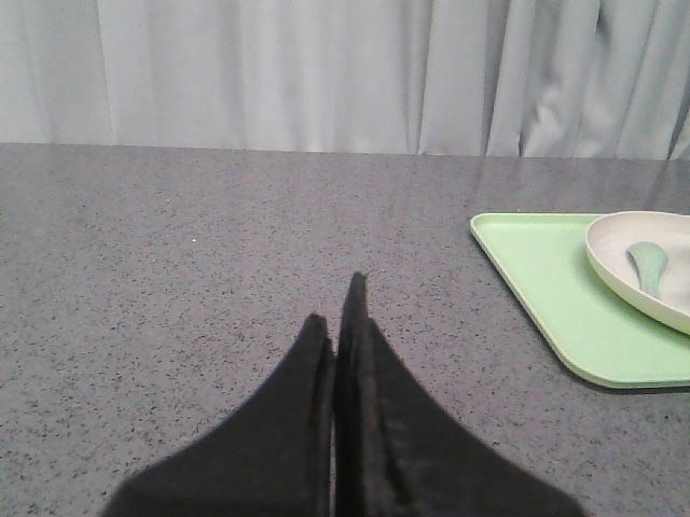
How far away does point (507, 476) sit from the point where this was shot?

Depth: 6.4 cm.

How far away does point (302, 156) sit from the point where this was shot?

Depth: 77.1 cm.

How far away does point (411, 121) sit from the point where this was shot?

Depth: 78.6 cm.

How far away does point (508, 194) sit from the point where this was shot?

Depth: 69.6 cm.

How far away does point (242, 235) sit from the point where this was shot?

Depth: 54.6 cm.

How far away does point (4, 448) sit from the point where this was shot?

Depth: 30.1 cm.

